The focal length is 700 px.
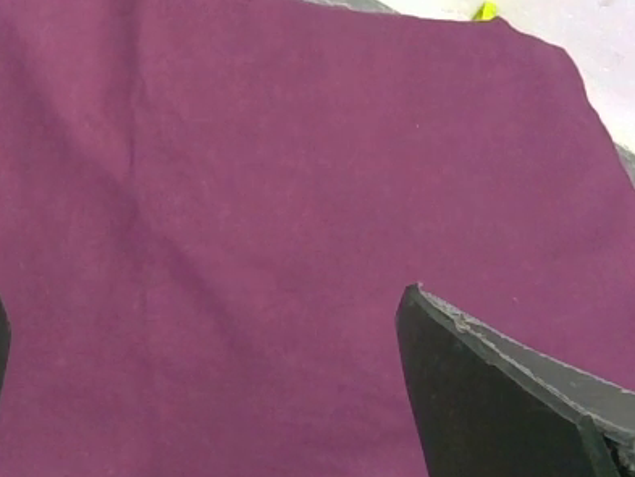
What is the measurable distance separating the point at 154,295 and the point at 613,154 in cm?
28.7

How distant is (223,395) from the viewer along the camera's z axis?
0.933ft

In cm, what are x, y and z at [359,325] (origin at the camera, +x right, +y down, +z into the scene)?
(1.8, 4.1, 34.0)

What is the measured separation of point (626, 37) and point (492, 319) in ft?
0.968

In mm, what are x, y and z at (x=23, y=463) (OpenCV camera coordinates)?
(-104, 80, 234)

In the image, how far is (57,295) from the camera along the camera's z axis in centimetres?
27.8

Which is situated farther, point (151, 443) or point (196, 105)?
point (196, 105)

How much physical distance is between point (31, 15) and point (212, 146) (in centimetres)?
11.1

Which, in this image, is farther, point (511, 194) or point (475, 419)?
point (511, 194)

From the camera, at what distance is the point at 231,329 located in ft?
1.014

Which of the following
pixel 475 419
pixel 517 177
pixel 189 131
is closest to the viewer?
pixel 475 419

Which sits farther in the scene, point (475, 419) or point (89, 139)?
point (89, 139)

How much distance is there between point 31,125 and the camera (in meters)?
0.309

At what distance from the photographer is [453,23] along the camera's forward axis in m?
0.458

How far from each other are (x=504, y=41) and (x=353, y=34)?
0.105 metres

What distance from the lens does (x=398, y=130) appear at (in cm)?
40.5

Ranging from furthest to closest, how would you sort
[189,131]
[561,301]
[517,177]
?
[517,177]
[561,301]
[189,131]

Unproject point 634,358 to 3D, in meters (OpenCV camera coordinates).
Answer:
(0.156, 0.060, 0.379)

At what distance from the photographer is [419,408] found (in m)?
0.142

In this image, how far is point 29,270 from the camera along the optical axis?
276 millimetres

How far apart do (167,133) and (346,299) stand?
0.123 m

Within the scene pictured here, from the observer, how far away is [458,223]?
15.46 inches

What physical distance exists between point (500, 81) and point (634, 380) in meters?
0.186
